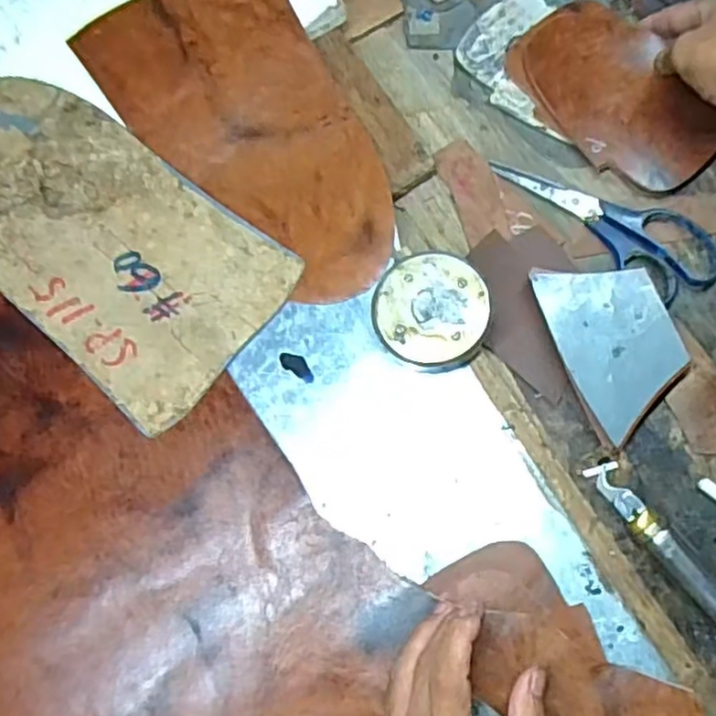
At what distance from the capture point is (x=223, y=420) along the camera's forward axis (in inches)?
18.21

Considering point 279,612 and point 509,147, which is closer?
point 279,612

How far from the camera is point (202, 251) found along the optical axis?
490 mm

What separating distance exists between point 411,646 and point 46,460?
26.8 cm

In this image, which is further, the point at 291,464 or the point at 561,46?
the point at 561,46

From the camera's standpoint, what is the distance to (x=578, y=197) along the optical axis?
49.2 cm

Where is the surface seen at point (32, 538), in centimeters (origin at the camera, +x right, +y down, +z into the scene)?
(-21.0, 11.7, 45.3)

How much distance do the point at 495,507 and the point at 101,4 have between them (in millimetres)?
470

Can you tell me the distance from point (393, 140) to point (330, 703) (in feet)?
1.257

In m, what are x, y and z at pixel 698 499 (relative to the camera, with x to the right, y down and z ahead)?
(0.224, 0.093, 0.435)

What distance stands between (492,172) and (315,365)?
7.85 inches

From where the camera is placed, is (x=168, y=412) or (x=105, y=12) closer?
(x=168, y=412)

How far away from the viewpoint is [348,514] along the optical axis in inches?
17.29

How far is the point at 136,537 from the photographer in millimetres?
447

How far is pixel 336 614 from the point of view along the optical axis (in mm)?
424

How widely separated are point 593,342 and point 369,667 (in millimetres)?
250

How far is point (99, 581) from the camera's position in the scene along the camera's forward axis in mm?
443

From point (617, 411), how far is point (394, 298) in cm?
16.4

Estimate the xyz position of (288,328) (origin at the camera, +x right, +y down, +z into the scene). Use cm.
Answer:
(-4.8, -2.0, 47.5)

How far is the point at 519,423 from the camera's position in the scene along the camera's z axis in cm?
44.0

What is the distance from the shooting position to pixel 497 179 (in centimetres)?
50.7
